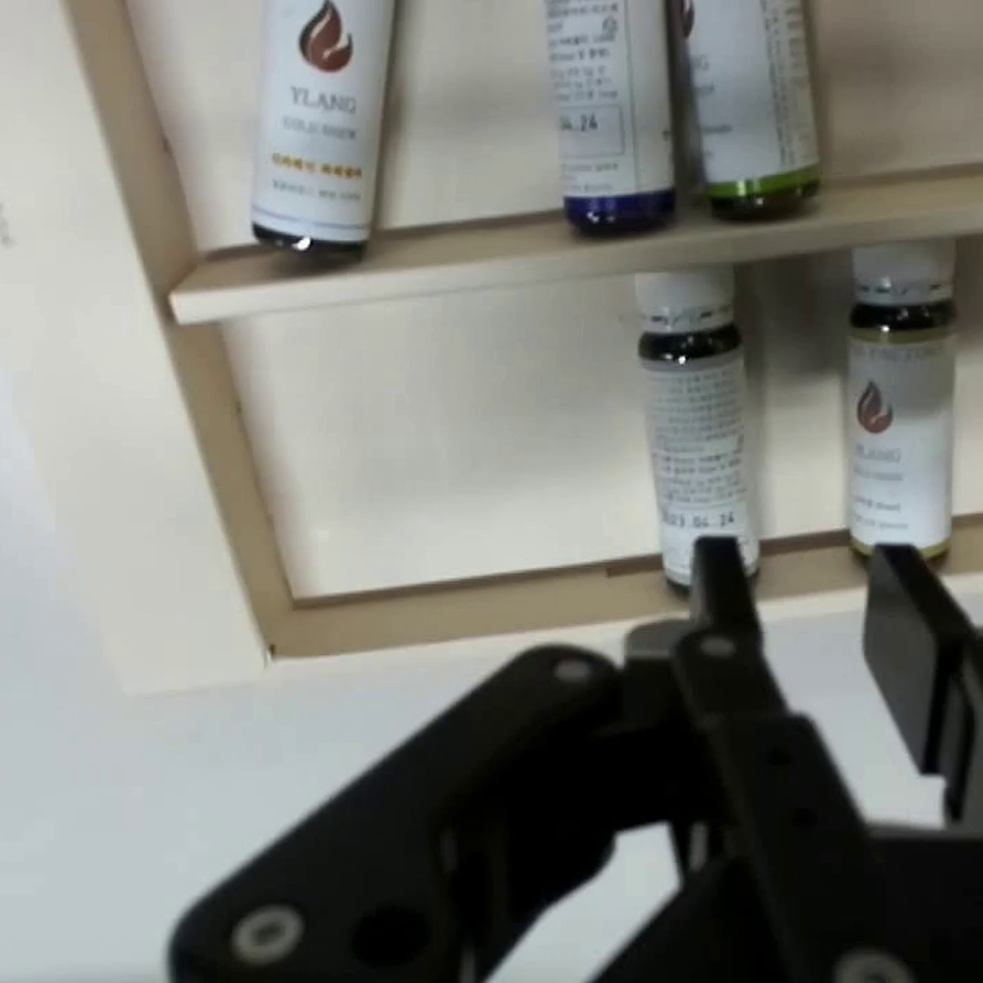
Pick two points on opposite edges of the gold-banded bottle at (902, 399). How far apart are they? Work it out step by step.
Physical size ≈ 2.4 cm
Opposite edges: (845, 399), (953, 399)
Size in pixels = 953 - 845 = 108 px
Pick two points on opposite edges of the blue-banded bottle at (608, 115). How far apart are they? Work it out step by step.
Physical size ≈ 2.3 cm
Opposite edges: (558, 119), (672, 111)
Size in pixels = √((672 - 558)² + (119 - 111)²) = 114 px
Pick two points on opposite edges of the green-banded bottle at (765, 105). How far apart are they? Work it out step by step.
Physical size ≈ 2.5 cm
Opposite edges: (692, 111), (816, 101)
Size in pixels = √((816 - 692)² + (111 - 101)²) = 124 px
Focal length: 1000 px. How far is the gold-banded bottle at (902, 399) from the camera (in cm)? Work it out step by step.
Distance = focal length · physical size / size in pixels = 1000 · 2.4 / 108 = 22.2 cm
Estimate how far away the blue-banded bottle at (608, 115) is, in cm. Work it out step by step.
Distance = focal length · physical size / size in pixels = 1000 · 2.3 / 114 = 20.2 cm
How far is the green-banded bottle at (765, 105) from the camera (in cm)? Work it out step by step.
Distance = focal length · physical size / size in pixels = 1000 · 2.5 / 124 = 20.2 cm
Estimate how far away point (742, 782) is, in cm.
9.2
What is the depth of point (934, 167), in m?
0.227
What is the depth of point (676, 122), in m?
0.216
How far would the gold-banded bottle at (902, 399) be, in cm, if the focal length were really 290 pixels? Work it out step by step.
Distance = focal length · physical size / size in pixels = 290 · 2.4 / 108 = 6.4 cm
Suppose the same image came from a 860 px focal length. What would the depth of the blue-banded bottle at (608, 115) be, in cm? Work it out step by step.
Distance = focal length · physical size / size in pixels = 860 · 2.3 / 114 = 17.4 cm
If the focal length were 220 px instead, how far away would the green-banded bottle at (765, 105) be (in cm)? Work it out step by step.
Distance = focal length · physical size / size in pixels = 220 · 2.5 / 124 = 4.4 cm
